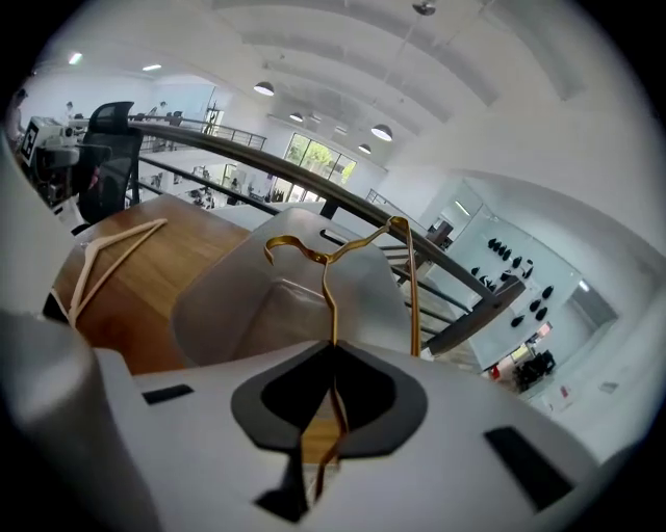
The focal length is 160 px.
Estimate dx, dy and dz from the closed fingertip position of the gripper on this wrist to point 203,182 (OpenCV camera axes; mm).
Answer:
(-645, -449, 496)

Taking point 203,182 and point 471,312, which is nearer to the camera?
point 203,182

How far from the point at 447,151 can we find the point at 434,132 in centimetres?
128.7

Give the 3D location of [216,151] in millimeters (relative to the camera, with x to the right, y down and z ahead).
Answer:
(-517, -490, 513)

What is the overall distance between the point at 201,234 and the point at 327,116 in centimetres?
678.0

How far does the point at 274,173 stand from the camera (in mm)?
577

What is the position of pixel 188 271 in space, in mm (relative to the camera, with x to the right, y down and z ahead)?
(-377, 29, 322)

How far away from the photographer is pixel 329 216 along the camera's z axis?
2.221 feet

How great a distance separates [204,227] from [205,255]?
0.16 m

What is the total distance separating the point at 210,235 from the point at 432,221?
3.66 metres

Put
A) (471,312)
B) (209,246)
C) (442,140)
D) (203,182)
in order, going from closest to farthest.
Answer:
1. (209,246)
2. (203,182)
3. (471,312)
4. (442,140)

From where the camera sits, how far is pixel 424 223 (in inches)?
119.20

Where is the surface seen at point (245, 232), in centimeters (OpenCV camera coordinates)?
(-34.4, -11.2, 55.9)

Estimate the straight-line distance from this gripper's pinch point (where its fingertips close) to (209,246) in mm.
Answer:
502

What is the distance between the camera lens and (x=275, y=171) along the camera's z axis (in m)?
0.57

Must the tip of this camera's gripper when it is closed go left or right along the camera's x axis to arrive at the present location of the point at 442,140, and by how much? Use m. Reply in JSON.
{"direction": "right", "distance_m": 2.438}

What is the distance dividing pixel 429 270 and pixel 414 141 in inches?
161.35

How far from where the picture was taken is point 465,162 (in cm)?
180.0

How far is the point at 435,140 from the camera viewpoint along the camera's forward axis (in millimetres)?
2795

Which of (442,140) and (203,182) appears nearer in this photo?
(203,182)

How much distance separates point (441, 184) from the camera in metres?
2.57

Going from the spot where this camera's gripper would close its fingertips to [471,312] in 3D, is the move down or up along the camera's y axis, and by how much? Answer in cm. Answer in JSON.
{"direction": "down", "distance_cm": 38.4}

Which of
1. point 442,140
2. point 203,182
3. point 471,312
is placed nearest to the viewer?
point 203,182

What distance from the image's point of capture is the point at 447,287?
3394 millimetres

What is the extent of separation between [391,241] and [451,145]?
2.43 metres

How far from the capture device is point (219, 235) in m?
0.48
